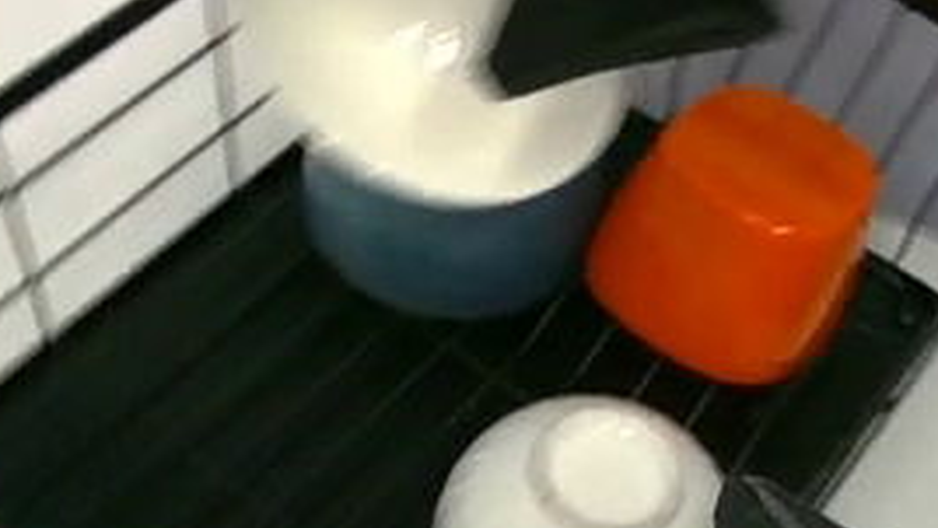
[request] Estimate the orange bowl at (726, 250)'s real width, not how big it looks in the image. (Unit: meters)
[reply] 0.106 m
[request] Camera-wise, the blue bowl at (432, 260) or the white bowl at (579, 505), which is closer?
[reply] the white bowl
